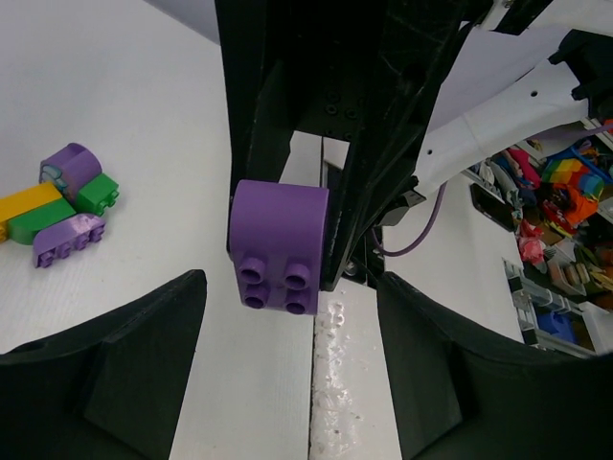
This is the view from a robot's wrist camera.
[request] Is the brick at column 280, row 245 less than 30 cm away from where the picture was taken? Return a boolean.
[reply] true
[request] Depth of pixel column 473, row 53 from the viewer? Use a full sentence.
[reply] In this image, the depth of pixel column 473, row 53 is roughly 65.7 cm.
[request] Which one is more distant from the lens: pixel column 580, row 274 or pixel column 449, row 263? Use a full sentence.
[reply] Between pixel column 580, row 274 and pixel column 449, row 263, the object deeper in the scene is pixel column 580, row 274.
[request] depth of pixel column 560, row 219
Use a full sentence.
[reply] Seen from the camera, pixel column 560, row 219 lies at a depth of 274.0 cm.
